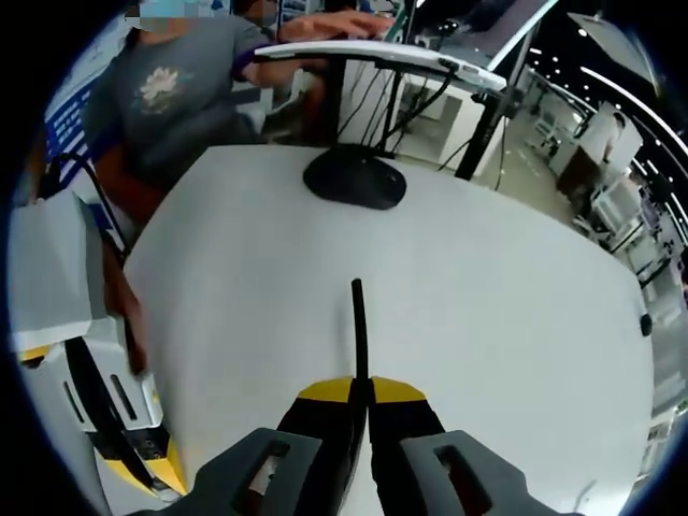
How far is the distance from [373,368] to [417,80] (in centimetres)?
157.8

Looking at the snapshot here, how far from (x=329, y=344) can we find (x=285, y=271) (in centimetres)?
6.5

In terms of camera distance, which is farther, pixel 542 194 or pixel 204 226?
pixel 542 194

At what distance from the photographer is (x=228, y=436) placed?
102mm

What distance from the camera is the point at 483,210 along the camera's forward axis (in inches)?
9.49

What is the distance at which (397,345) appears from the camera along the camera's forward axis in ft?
0.495

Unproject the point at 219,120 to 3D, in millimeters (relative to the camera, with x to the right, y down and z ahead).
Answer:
(-317, -345, 388)

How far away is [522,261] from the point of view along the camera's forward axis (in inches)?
8.24

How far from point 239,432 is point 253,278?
114 millimetres

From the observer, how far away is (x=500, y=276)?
0.193 metres

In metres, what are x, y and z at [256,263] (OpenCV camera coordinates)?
(-0.077, -0.002, 0.169)

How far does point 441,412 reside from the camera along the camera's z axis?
12.8cm

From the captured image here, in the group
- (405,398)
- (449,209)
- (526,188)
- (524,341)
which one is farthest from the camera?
(526,188)

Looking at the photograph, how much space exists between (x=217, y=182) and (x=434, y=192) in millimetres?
250

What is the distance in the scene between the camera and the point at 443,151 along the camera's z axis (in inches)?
59.11

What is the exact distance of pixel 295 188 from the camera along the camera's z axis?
0.216 metres

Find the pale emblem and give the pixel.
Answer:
[162,87]
